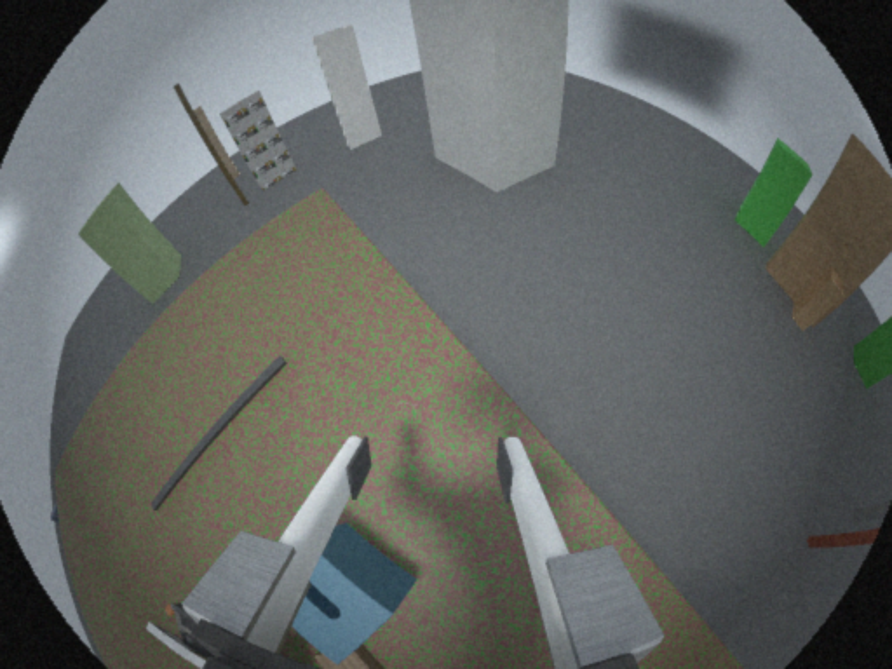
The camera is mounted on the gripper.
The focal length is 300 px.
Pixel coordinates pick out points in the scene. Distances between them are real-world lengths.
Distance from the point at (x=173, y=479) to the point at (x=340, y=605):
10.3 in
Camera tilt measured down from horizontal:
62°
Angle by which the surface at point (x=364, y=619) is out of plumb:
90°
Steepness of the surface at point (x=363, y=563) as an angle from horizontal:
90°
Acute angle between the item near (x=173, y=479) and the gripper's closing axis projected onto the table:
45°
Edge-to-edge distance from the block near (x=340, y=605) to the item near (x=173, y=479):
6.0 in
